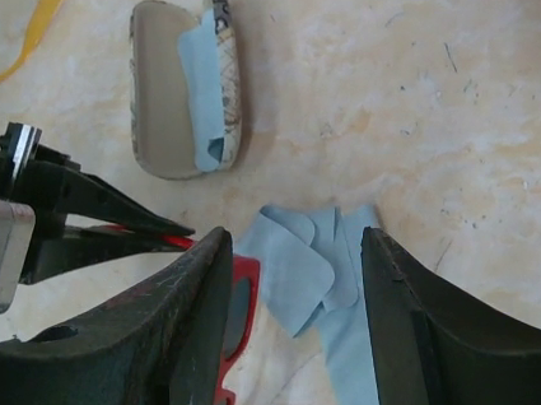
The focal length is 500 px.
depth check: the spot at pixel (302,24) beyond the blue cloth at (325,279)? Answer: yes
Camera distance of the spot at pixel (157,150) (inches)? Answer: about 14.6 in
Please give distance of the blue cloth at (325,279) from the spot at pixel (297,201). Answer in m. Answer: about 0.064 m
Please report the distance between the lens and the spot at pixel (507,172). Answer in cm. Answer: about 30.0 cm
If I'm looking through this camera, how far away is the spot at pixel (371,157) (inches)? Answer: about 13.4 in
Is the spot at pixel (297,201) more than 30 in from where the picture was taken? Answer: no
